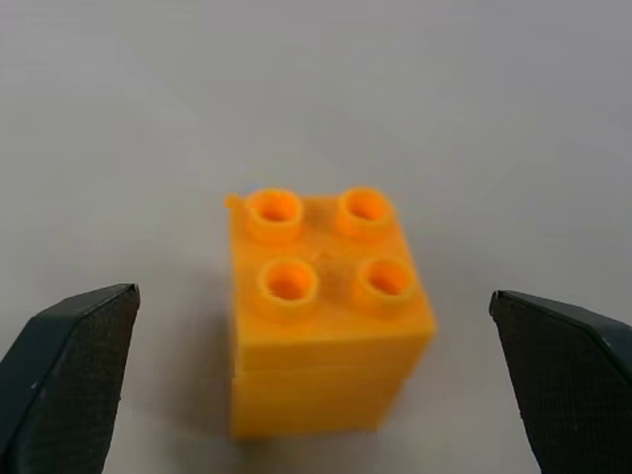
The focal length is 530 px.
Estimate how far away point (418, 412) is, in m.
0.112
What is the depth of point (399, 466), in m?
0.107
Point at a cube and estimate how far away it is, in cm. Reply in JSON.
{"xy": [323, 304], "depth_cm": 9.2}
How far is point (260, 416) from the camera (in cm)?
10.4
